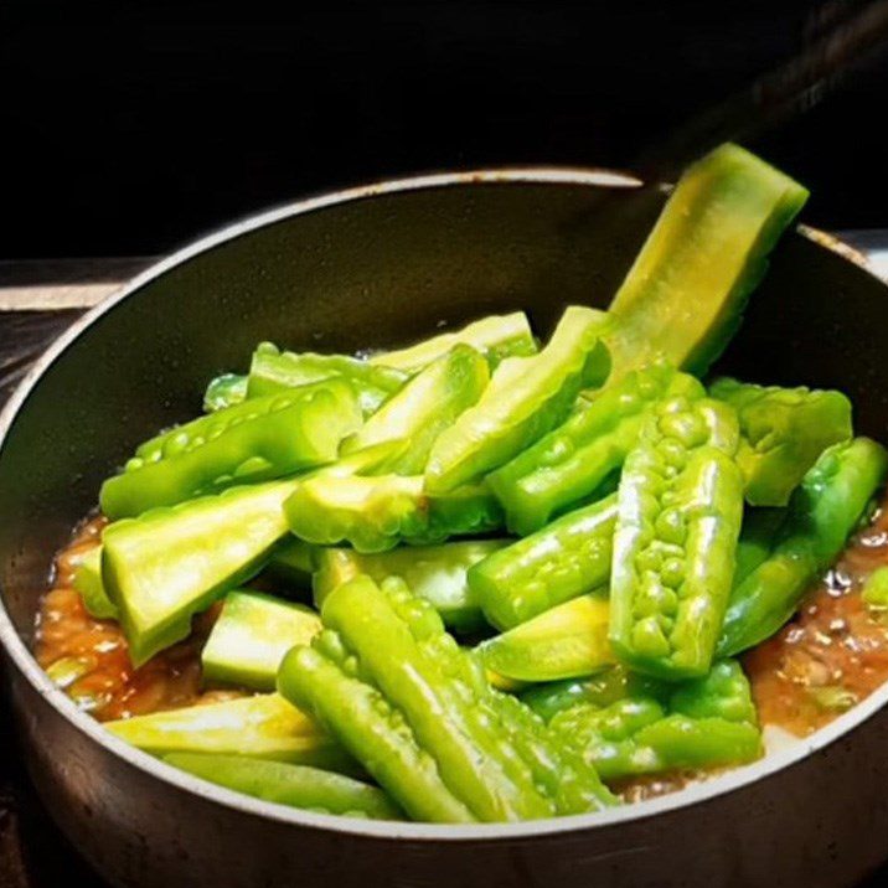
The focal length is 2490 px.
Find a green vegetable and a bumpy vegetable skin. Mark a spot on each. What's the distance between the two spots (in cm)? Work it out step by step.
Green vegetable: at (469, 712), depth ≈ 53.3 cm
Bumpy vegetable skin: at (675, 538), depth ≈ 57.4 cm
Difference in the image plane ≈ 5.9 cm
Depth difference = 57.4 − 53.3 = 4.1 cm
Straight-line distance = √(difference in the image plane² + depth difference²) = √(5.9² + 4.1²) = 7.2 cm
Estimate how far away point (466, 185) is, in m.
0.69
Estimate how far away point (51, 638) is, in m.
0.63
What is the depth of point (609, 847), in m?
0.49
